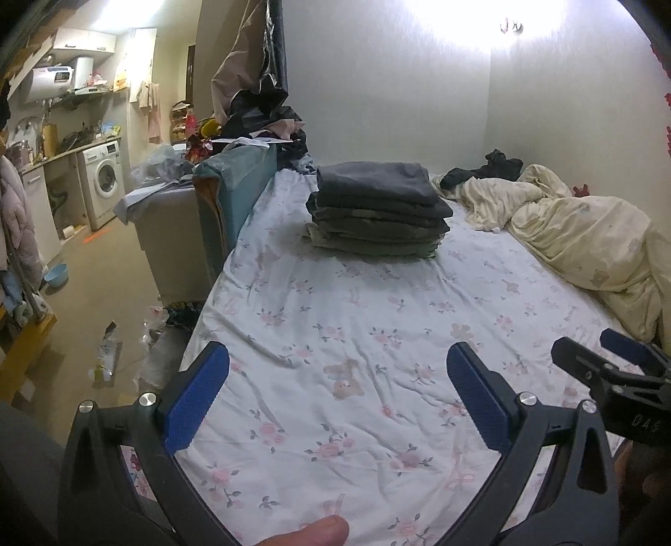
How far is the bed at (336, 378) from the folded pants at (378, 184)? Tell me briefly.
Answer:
Roughly 39.6 cm in a straight line.
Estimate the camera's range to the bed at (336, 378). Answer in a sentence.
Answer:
It's 33.1 cm away.
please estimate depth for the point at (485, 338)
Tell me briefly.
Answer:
About 41.0 cm from the camera.
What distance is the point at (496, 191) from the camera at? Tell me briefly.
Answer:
Around 94.2 cm.
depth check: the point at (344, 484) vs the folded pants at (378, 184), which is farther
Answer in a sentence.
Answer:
The folded pants at (378, 184) are more distant.
